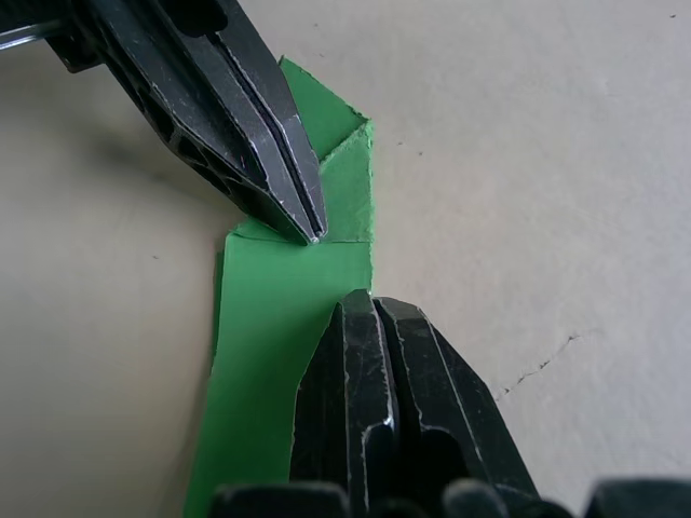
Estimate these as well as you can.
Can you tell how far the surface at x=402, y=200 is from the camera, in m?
0.117
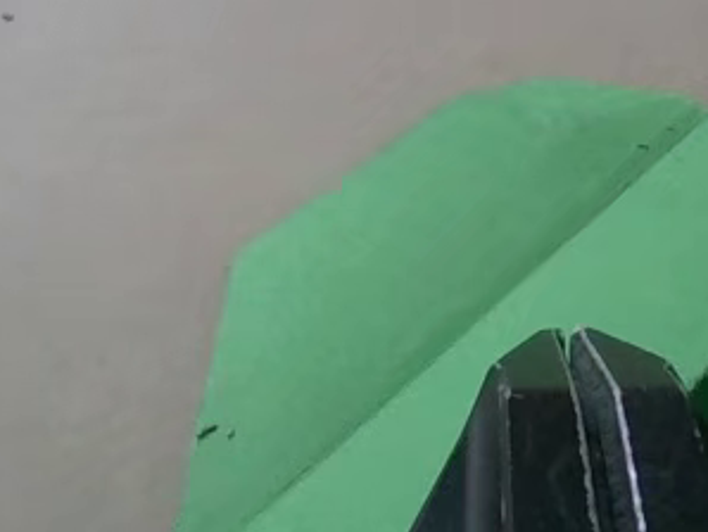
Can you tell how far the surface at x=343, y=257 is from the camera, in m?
0.154
